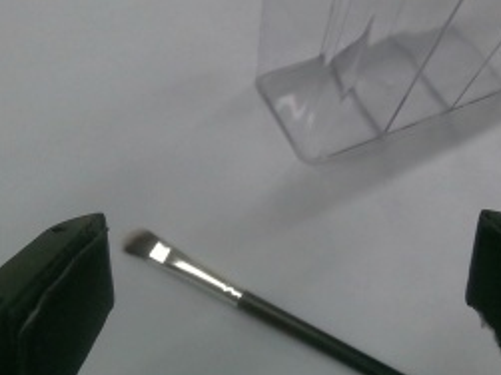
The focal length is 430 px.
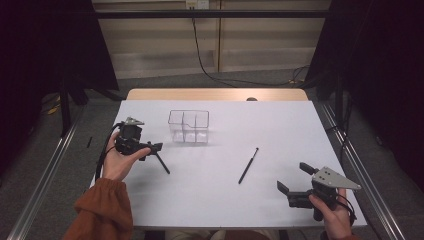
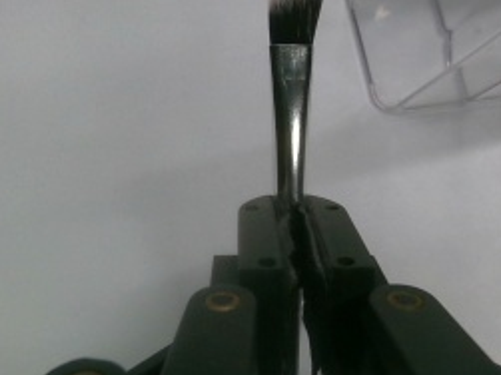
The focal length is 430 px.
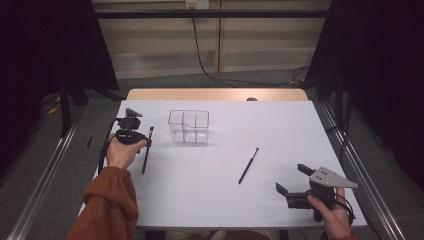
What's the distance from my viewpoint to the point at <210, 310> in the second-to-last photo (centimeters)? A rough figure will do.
The depth of the point at <210, 310> in the second-to-last photo is 7 cm.
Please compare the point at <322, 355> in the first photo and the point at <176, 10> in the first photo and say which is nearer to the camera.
Between the point at <322, 355> in the first photo and the point at <176, 10> in the first photo, the one that comes first in depth is the point at <322, 355> in the first photo.
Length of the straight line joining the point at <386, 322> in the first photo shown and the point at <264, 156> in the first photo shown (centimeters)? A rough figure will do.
The distance of the point at <386, 322> in the first photo shown from the point at <264, 156> in the first photo shown is about 9 cm.
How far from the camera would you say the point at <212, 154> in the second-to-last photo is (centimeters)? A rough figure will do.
The point at <212, 154> in the second-to-last photo sits 16 cm from the camera.
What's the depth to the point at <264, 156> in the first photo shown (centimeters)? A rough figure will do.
The distance between the lens and the point at <264, 156> in the first photo shown is 20 cm.
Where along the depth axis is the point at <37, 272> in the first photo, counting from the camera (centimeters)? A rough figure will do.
The estimated depth of the point at <37, 272> in the first photo from the camera is 7 cm.
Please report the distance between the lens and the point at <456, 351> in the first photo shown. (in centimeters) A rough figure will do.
The camera is separated from the point at <456, 351> in the first photo shown by 17 cm.
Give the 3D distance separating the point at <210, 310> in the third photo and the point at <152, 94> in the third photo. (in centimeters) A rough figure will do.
Straight-line distance, the point at <210, 310> in the third photo to the point at <152, 94> in the third photo: 11 cm.
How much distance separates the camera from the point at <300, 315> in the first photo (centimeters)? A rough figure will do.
The point at <300, 315> in the first photo has a depth from the camera of 17 cm.
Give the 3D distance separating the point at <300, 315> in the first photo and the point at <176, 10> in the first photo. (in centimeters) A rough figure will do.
The distance separating the point at <300, 315> in the first photo and the point at <176, 10> in the first photo is roughly 18 cm.
